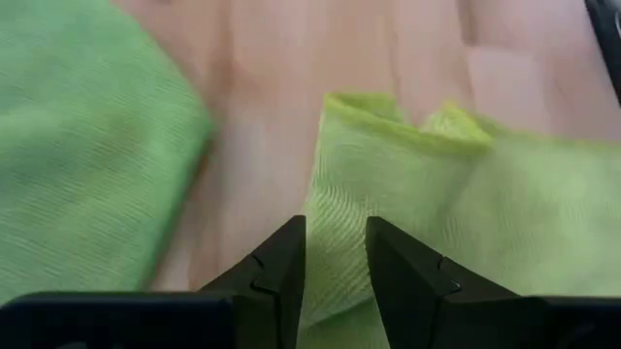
Q1. Depth to pixel (363, 136), please.
1) 235 mm 2) 135 mm
A1. 2

Q2. Given pixel (241, 166) and pixel (528, 15), return the one farther from the camera.
1) pixel (241, 166) 2) pixel (528, 15)
A2. 2

Q3. Pixel (317, 40) and pixel (429, 250): which is further from the camera?
1) pixel (317, 40) 2) pixel (429, 250)
A3. 1

Q4. What is the distance between the camera and pixel (594, 72)?
1) 183 mm 2) 93 mm
A4. 1

Q5. What distance is pixel (477, 69) from the camera at?
1) 117 mm 2) 81 mm 3) 170 mm
A5. 3

Q6. Pixel (429, 250) and pixel (594, 72): distance?
1) 97 mm 2) 190 mm
A6. 2

